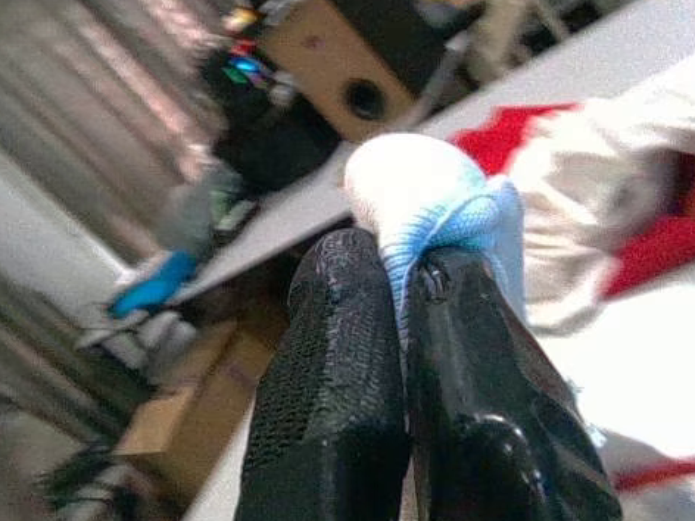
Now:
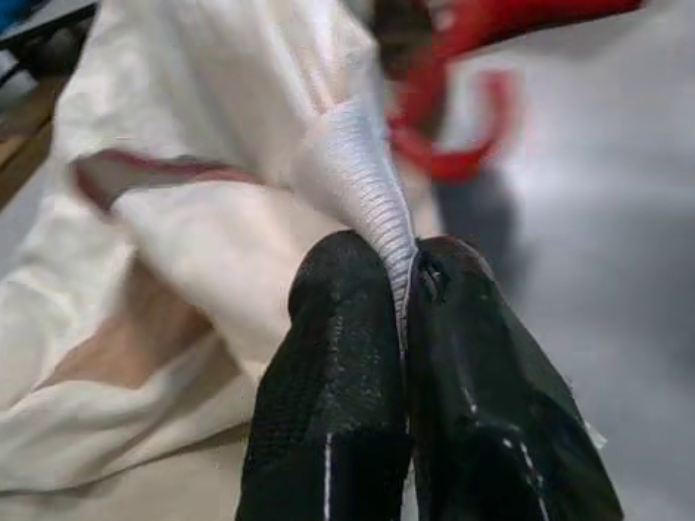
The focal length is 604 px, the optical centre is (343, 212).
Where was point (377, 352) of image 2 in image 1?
on the gripper
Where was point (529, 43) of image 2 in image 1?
[682, 273]
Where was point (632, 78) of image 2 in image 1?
out of view
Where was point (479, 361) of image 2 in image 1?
on the gripper
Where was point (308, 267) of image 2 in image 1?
on the gripper
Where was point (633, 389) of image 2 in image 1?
out of view
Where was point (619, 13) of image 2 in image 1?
out of view
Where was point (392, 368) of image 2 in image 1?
on the gripper
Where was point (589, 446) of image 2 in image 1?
on the gripper
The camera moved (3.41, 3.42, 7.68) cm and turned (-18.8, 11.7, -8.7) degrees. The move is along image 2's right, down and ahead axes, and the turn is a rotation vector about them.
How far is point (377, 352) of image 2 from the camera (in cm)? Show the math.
Match in image 1: it moves with the camera, so can't triangulate
Estimated depth ~ 6.7 cm
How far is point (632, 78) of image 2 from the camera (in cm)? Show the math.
Match in image 1: out of view, so can't triangulate
Estimated depth ~ 30.7 cm
